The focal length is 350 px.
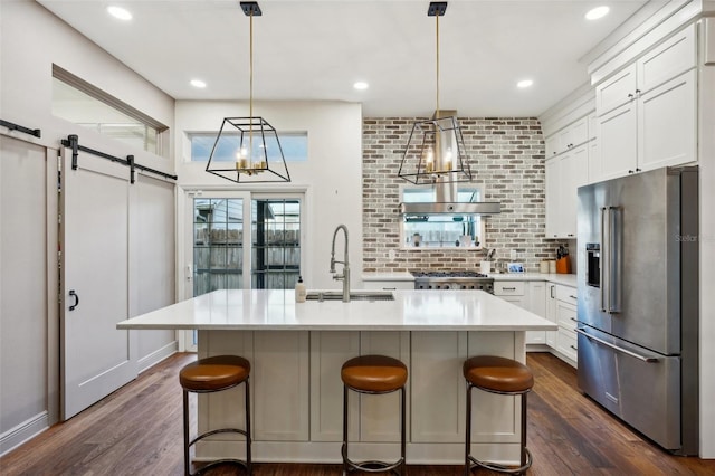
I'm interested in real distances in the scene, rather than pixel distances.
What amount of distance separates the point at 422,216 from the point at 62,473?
4.11 metres

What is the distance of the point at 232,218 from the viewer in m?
4.40

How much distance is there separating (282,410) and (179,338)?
2.79m

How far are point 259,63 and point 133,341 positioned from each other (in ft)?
9.97

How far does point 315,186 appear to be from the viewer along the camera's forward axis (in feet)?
14.3

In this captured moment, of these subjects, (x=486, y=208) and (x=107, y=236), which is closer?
(x=107, y=236)

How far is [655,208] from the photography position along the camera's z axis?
2346mm

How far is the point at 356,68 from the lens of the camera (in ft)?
11.5

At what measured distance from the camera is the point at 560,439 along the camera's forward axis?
8.11 feet

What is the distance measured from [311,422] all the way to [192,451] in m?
0.82

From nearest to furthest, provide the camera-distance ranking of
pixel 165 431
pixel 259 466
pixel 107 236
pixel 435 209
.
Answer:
pixel 259 466 < pixel 165 431 < pixel 107 236 < pixel 435 209

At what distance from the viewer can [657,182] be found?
2330 millimetres

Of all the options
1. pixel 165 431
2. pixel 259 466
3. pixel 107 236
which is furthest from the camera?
pixel 107 236

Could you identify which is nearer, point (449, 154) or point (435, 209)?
point (449, 154)

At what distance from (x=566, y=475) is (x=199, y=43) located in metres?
4.19

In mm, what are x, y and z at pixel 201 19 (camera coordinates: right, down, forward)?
(-1215, -1703, 2740)

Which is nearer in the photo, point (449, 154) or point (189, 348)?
point (449, 154)

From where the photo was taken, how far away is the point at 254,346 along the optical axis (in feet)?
7.38

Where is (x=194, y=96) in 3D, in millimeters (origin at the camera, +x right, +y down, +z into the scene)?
(-1950, -1695, 4215)

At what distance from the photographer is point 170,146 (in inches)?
169

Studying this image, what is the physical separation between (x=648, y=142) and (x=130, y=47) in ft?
14.3

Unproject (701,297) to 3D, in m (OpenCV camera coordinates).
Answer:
(2.18, 0.38, 2.23)

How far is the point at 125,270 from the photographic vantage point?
3.45 meters
